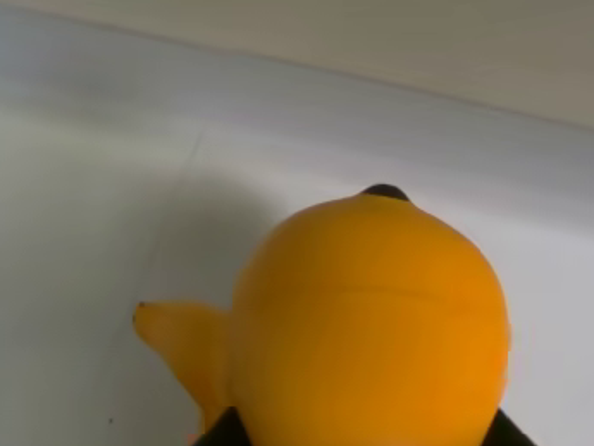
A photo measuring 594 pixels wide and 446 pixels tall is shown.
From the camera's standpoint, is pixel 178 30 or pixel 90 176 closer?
pixel 90 176

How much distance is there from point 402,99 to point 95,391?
0.181 meters

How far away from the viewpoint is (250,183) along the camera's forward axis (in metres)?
0.237

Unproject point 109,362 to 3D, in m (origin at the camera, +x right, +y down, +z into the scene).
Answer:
(-0.065, 0.049, 0.195)

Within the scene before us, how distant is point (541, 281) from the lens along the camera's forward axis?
0.708 feet

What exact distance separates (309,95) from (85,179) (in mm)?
106

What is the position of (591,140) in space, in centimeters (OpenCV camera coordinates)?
(13.9, -3.9, 25.6)

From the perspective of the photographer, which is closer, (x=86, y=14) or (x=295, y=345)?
(x=295, y=345)

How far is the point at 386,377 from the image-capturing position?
0.078 metres

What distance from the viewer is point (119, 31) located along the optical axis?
28.2 cm

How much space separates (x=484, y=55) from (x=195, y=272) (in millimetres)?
156

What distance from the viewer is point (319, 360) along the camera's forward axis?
3.18 inches

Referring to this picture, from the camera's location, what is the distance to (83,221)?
0.739 feet

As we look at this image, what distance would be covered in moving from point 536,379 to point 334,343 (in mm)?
145

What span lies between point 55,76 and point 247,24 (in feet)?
0.298

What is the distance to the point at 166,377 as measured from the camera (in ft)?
0.633

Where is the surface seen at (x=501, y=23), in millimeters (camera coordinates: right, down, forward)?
(85, -83, 230)

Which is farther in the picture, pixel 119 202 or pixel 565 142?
pixel 565 142

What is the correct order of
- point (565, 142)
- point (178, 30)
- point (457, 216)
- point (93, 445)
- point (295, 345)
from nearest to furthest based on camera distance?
1. point (295, 345)
2. point (93, 445)
3. point (457, 216)
4. point (565, 142)
5. point (178, 30)

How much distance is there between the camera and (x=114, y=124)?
0.824ft

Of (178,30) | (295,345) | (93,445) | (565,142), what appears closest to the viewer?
(295,345)

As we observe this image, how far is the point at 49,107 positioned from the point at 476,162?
0.191m

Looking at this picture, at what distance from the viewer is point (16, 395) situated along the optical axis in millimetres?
189
